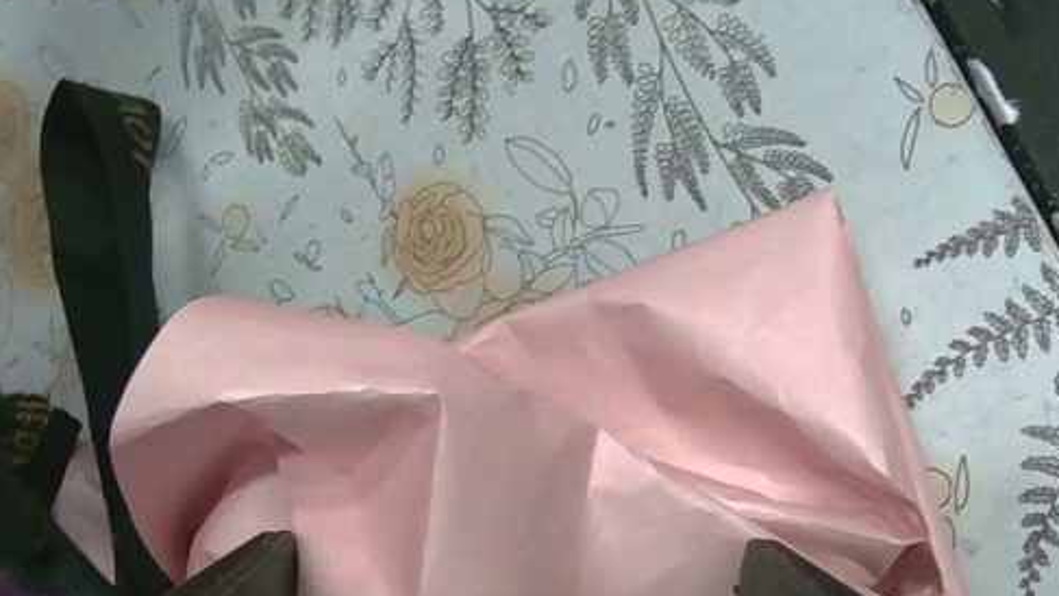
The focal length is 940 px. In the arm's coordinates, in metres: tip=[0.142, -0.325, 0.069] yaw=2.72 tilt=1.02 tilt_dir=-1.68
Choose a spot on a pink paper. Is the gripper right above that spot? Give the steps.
Pink paper: pixel (525, 481)
Going straight down, the gripper lands at: (525, 556)
Error right in the picture ≈ 0.007 m
Error up in the picture ≈ 0.011 m
Picture right, in the arm's axes = (cos(yaw), sin(yaw)) = (cos(2.72), sin(2.72)) = (-0.912, 0.409)
Picture up, in the arm's axes = (-sin(yaw), cos(yaw)) = (-0.409, -0.912)
Move = error right * picture right + error up * picture up = 0.007 * (-0.912, 0.409) + 0.011 * (-0.409, -0.912) = (-0.011, -0.007) m
New position = tip + move = (0.142, -0.325) + (-0.011, -0.007) = (0.131, -0.332) m
Distance to move = sqrt((-0.011)^2 + (-0.007)^2) = 0.013 m
Lined up (within 0.02 m)? 0.013 < 0.02, so yes
